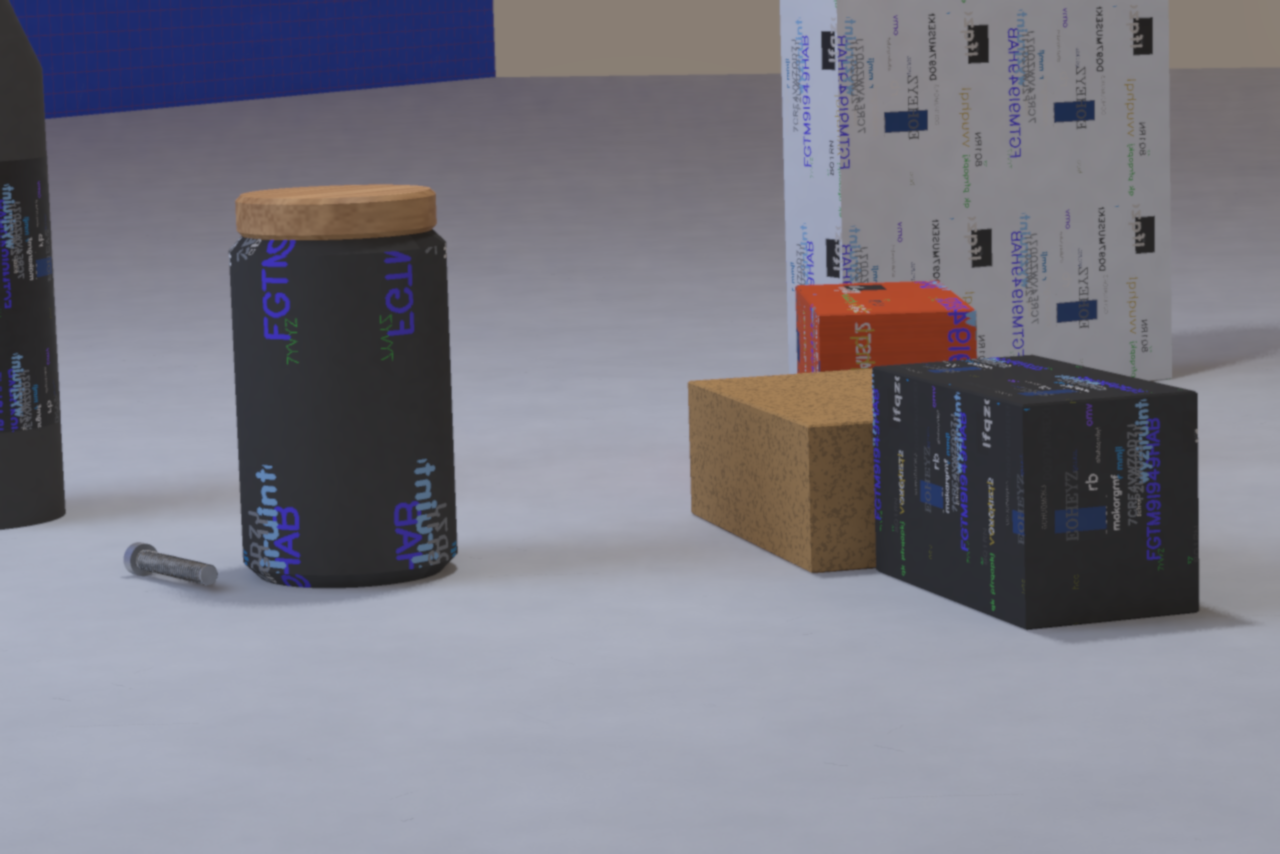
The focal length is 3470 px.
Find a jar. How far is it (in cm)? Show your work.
Position in the image: (343, 386)
Edge pixels: (335, 186), (350, 587)
Size in pixels = √((350 - 335)² + (587 - 186)²) = 401 px
True size ≈ 14.6 cm
Depth = focal length · true size / size in pixels = 3470 · 14.6 / 401 = 126.3 cm
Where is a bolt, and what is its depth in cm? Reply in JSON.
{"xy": [167, 565], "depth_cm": 127.8}
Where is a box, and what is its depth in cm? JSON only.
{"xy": [1037, 489], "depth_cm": 114.1}
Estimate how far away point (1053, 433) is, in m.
1.141
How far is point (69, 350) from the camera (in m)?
2.079
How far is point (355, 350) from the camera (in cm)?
124.5
